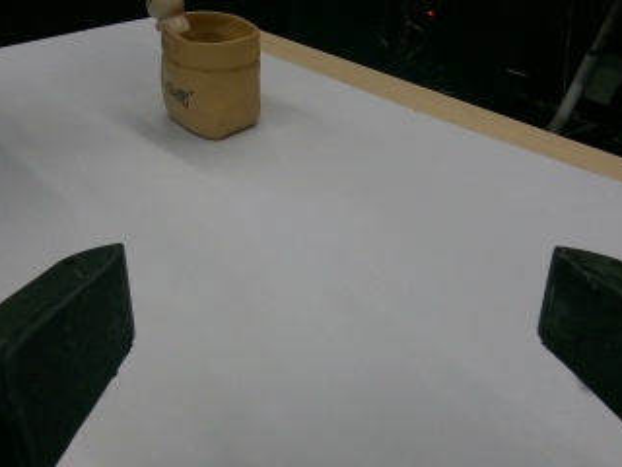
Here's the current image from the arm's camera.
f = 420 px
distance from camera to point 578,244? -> 269 mm from the camera.
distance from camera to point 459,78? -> 1834 mm from the camera.
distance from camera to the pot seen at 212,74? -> 302 mm from the camera.
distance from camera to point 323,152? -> 334 mm from the camera.
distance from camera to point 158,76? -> 424 mm from the camera.
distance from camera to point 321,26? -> 1453 mm from the camera.
